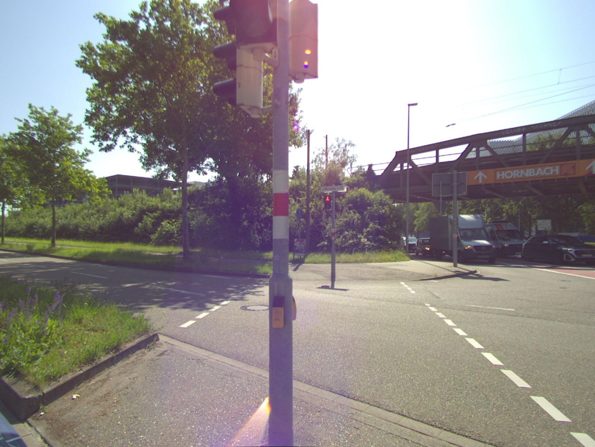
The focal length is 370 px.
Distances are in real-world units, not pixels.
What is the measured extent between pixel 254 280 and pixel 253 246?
1560 centimetres

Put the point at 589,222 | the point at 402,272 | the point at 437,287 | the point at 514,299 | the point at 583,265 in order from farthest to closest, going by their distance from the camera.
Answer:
1. the point at 589,222
2. the point at 583,265
3. the point at 402,272
4. the point at 437,287
5. the point at 514,299

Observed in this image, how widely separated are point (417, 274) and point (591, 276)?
812cm

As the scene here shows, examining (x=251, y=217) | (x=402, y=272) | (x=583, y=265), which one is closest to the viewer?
(x=402, y=272)

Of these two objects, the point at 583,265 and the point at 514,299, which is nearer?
the point at 514,299

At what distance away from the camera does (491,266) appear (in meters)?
23.3

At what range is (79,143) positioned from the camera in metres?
30.1

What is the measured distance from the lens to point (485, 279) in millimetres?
16105

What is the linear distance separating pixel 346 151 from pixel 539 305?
60.5 metres

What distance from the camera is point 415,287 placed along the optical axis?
13.2 metres

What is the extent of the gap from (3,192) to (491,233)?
44.7 meters

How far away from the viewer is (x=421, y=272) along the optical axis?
1723 cm

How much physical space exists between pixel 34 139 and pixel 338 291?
2935 centimetres

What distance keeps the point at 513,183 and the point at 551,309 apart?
19.9m

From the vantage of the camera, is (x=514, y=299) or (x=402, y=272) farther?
(x=402, y=272)

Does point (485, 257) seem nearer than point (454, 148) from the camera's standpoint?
Yes

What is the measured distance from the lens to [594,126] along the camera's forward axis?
955 inches

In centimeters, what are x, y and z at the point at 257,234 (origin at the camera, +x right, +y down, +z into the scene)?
(-332, 90, 3072)

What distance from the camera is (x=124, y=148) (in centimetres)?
1977

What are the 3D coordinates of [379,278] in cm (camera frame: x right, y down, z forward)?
(338, 220, 1557)

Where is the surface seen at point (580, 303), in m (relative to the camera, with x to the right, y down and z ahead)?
(7.12, 1.96, 9.78)

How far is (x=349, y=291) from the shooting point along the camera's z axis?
11859 millimetres

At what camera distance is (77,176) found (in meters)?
30.8
